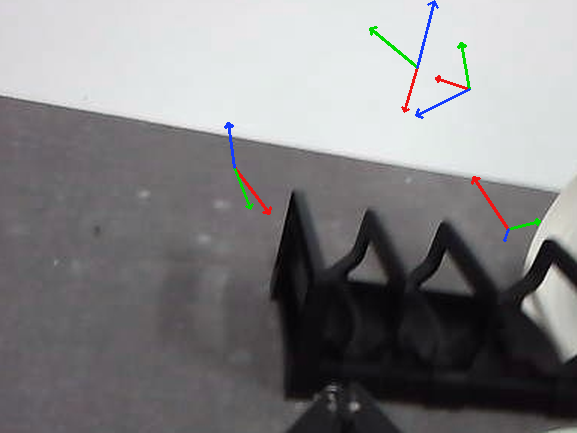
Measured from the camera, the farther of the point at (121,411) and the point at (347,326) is the point at (347,326).
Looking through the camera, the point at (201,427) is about 34.1 centimetres away.
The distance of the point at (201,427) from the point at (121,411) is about 4.0 centimetres.
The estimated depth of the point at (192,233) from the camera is 53.8 centimetres.
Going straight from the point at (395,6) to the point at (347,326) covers 45.0 centimetres.
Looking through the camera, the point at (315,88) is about 77.5 centimetres away.
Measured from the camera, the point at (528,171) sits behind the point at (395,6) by 11.5 centimetres.
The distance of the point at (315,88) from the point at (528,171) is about 30.1 centimetres.
